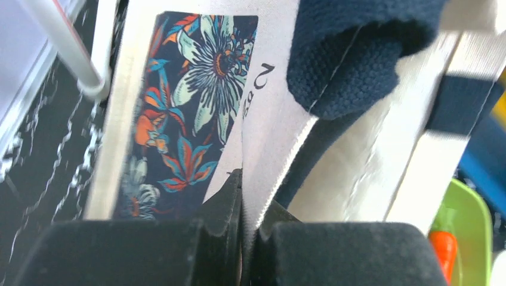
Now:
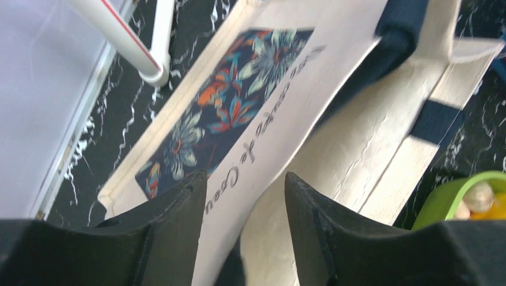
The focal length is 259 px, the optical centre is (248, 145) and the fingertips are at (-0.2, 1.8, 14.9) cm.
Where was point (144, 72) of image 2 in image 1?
[84, 82]
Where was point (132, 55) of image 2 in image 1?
[74, 58]
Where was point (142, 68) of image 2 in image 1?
[82, 77]
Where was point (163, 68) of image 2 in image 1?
[105, 80]
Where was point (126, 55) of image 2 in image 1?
[68, 60]
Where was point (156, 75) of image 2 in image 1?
[97, 87]
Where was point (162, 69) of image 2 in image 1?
[103, 81]
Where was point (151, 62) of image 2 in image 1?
[92, 72]
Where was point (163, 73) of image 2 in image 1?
[104, 85]
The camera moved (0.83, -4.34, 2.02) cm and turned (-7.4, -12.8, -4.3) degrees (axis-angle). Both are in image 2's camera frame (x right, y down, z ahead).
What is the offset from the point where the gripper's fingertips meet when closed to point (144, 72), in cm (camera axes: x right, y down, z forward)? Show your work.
In image 1: (84, 82)
Lens distortion: small
Corrected for the turn = (84, 82) rotated by (7.4, 12.8, 4.3) degrees = (157, 44)
Parallax in y = 44 - 72 = -28 px
Pixels from centre = 44 - 145 = -101 px
Depth = (focal length · move down - pixels from centre · move ahead) / parallax = (259 · (-4.34) - (-101) · 2.02) / (-28) = (-1124.06 - (-204.02)) / (-28) = -920.04 / (-28) = 32.9 cm
Right of the camera = (x - centre x) · depth / focal length = (144 - 248) · 32.9 / 259 = -13.2 cm
Down from the camera = (y - centre y) · depth / focal length = (72 - 145) · 32.9 / 259 = -9.3 cm
From the fingertips = (right, down, depth) - fingertips = (-13.2, -9.3, 32.9) - (-0.2, 1.8, 14.9) = (-13.0, -11.1, 18.0) cm
Between the fingers? no
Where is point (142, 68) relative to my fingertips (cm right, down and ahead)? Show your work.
In image 1: (82, 77)
Lens distortion: small
Corrected for the turn = (82, 77) rotated by (7.4, 12.8, 4.3) degrees = (156, 40)
Parallax in y = 40 - 68 = -28 px
Pixels from centre = 40 - 145 = -105 px
Depth = (focal length · move down - pixels from centre · move ahead) / parallax = (259 · (-4.34) - (-105) · 2.02) / (-28) = (-1124.06 - (-212.1)) / (-28) = -911.96 / (-28) = 32.6 cm
Right of the camera ≈ -13.5 cm
Down from the camera ≈ -9.8 cm
From the fingertips = (right, down, depth) - fingertips = (-13.5, -9.8, 32.6) - (-0.2, 1.8, 14.9) = (-13.3, -11.6, 17.7) cm
Between the fingers? no
